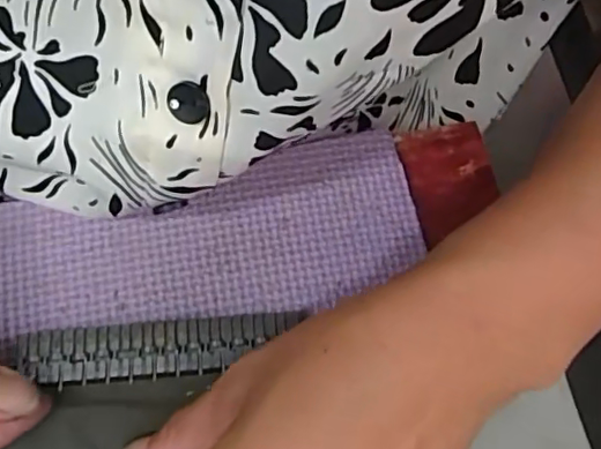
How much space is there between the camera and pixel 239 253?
0.252 m

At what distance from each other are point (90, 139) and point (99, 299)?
0.076 m

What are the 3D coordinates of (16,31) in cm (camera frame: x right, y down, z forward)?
(-8.1, -5.5, 18.3)

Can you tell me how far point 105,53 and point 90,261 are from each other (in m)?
0.093

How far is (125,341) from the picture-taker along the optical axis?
22.8cm

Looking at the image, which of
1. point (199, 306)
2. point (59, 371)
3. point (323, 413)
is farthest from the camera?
point (199, 306)

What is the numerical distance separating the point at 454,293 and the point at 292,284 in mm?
87

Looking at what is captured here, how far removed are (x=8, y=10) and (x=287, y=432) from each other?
5.40 inches

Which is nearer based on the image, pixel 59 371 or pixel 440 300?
pixel 440 300

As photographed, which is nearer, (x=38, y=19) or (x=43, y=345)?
(x=38, y=19)

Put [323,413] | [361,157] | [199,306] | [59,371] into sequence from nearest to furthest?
[323,413], [59,371], [199,306], [361,157]

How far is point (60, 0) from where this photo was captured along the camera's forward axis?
174mm

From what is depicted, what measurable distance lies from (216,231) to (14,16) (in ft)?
0.352

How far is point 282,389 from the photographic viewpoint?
16.9 centimetres

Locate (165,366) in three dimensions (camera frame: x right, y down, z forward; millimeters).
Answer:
(-47, 49, 225)

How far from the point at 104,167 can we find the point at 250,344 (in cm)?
8.1

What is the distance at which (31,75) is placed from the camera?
0.188 meters

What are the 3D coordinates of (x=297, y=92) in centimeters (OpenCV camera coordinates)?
(-0.1, -3.4, 16.5)

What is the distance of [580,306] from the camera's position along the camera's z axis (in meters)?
0.181

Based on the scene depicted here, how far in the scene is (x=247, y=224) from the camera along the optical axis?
0.256 meters

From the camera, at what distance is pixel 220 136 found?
0.606 feet

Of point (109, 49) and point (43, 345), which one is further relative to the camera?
point (43, 345)

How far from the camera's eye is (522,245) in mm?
174
